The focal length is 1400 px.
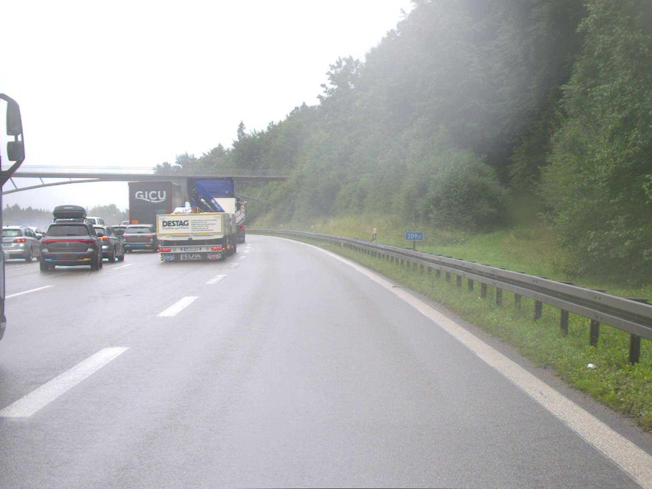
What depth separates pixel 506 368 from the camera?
47.7 feet

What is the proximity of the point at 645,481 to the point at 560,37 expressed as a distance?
210 ft

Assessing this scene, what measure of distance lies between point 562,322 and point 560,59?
51.4 metres

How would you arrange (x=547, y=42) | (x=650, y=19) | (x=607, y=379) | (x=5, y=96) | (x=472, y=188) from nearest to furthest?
(x=607, y=379), (x=5, y=96), (x=650, y=19), (x=547, y=42), (x=472, y=188)

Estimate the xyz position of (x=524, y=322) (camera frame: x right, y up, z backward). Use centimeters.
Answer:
(281, -109, -1977)

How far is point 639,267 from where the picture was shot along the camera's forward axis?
120 feet

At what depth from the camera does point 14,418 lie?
10.8 m

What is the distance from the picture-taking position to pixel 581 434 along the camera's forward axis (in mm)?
10054

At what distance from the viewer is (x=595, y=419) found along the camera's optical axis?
10.9 m

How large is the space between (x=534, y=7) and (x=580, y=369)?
194 feet

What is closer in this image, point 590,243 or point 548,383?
point 548,383

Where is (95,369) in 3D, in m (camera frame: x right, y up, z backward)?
(-2.38, -1.28, -14.41)

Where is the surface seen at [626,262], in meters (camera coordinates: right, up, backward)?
(8.57, -0.51, -39.70)

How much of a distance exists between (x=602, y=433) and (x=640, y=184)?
23838 millimetres

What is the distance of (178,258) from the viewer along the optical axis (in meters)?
53.9

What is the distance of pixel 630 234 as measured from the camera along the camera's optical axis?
3376 cm

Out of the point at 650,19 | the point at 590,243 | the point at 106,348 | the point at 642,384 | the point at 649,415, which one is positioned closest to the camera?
the point at 649,415

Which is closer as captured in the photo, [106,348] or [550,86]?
[106,348]

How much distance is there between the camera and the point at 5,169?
48.3 feet

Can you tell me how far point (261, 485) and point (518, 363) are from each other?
7374mm

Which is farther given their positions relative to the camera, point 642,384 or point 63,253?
point 63,253

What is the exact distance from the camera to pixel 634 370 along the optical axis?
1368cm

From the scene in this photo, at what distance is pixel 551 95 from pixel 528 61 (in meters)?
6.77
